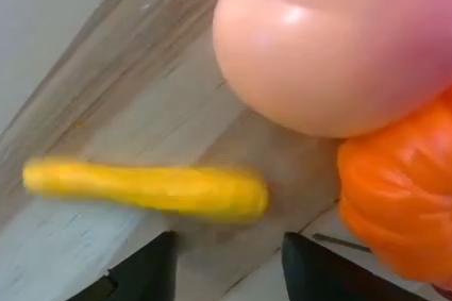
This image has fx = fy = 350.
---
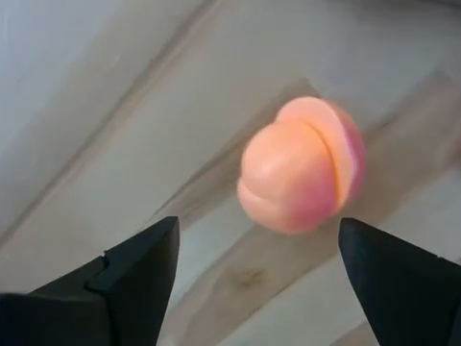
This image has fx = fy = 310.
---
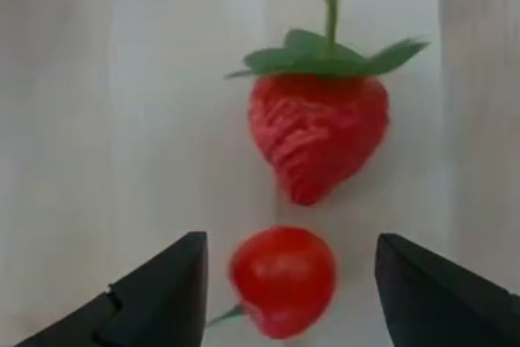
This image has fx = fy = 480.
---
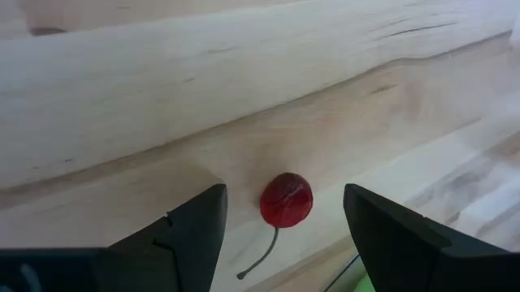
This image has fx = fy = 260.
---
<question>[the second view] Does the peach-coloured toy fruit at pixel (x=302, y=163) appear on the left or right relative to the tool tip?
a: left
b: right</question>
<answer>b</answer>
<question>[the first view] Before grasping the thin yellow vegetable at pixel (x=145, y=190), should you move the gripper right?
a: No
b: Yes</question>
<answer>a</answer>
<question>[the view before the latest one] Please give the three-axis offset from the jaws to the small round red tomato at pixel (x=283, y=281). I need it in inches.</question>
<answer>Left by 0.1 inches; down by 0.2 inches; back by 0.1 inches.</answer>
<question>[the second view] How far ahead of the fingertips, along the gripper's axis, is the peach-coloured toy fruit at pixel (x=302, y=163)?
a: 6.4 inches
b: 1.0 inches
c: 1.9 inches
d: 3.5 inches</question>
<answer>b</answer>
